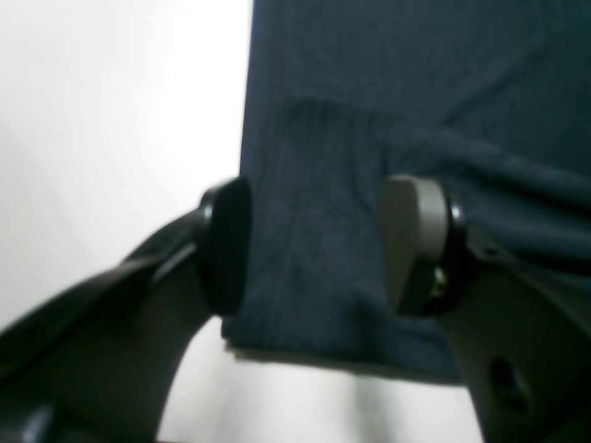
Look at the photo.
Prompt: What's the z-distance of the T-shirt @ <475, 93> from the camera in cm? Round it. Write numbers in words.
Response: nineteen centimetres

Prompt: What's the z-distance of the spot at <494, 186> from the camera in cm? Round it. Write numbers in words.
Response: eighteen centimetres

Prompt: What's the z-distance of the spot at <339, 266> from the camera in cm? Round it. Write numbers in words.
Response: eighteen centimetres

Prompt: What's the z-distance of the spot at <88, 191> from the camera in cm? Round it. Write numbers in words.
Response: twenty-two centimetres

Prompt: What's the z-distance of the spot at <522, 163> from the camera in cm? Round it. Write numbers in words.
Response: eighteen centimetres

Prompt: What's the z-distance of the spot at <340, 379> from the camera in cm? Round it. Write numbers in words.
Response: seventeen centimetres

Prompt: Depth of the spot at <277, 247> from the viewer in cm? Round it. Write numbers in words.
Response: nineteen centimetres

